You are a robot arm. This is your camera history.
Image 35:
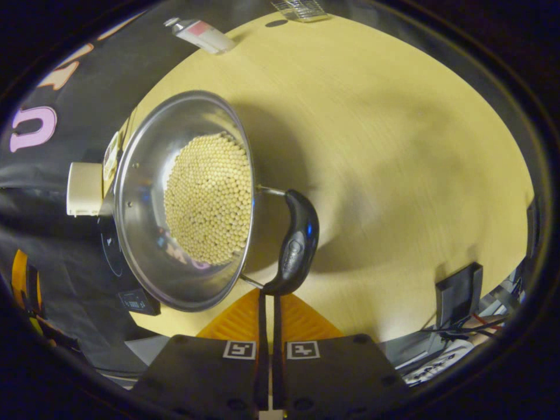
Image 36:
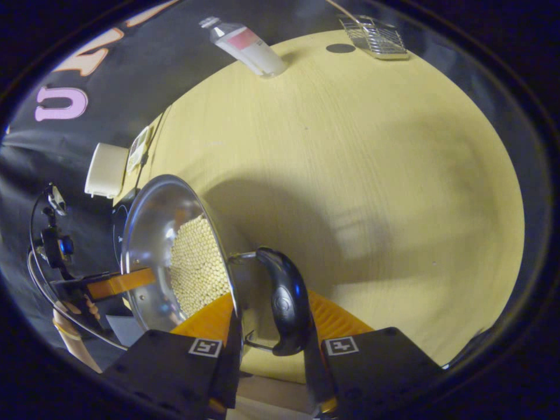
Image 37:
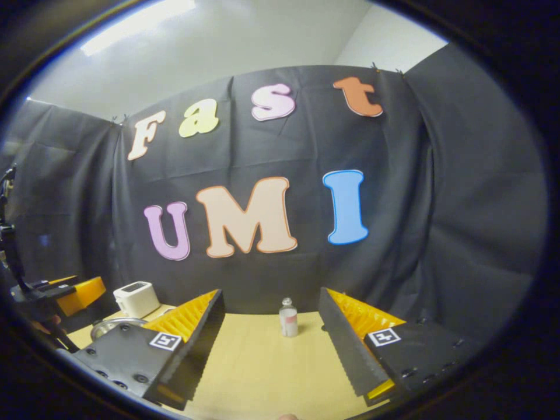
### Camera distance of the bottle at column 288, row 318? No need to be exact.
0.53 m

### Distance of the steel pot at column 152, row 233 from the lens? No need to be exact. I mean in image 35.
0.26 m

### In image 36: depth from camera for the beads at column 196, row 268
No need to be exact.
0.23 m

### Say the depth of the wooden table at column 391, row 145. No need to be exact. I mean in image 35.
0.15 m

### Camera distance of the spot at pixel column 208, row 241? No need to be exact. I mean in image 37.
0.75 m

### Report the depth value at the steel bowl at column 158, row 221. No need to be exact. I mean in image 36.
0.26 m

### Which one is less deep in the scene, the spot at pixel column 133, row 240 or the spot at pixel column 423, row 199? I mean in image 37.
the spot at pixel column 423, row 199

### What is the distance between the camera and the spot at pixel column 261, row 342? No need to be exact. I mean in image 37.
0.51 m

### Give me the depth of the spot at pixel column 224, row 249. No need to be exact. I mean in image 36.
0.11 m

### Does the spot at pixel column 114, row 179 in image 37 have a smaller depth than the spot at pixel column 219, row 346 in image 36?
nope

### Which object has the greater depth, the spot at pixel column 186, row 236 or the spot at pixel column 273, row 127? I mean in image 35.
the spot at pixel column 186, row 236

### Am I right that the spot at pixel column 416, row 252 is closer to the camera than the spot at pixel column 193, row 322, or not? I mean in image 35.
yep

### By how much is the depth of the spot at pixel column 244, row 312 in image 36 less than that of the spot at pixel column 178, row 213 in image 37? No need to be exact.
0.66 m

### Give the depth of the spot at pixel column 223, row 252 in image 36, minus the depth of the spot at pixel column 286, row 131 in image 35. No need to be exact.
-0.08 m

